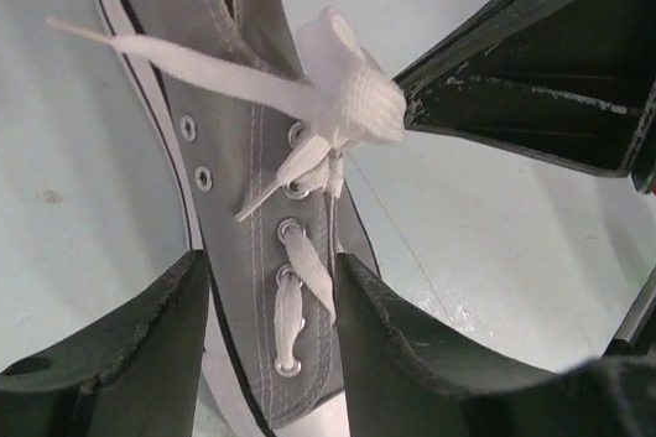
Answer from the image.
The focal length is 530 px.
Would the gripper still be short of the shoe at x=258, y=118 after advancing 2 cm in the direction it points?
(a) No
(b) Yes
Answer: b
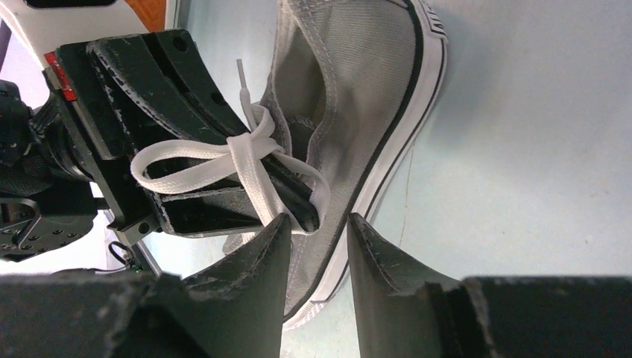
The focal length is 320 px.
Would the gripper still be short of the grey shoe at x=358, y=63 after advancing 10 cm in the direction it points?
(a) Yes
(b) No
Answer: b
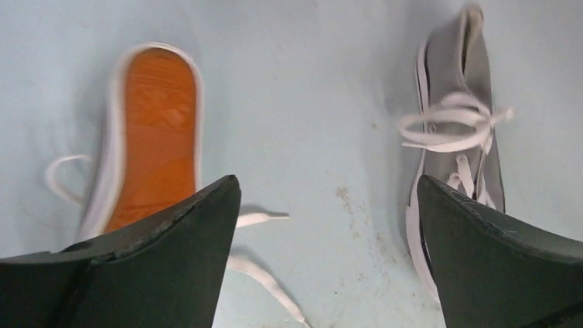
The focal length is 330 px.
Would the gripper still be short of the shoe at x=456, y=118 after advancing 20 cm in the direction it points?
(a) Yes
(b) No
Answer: b
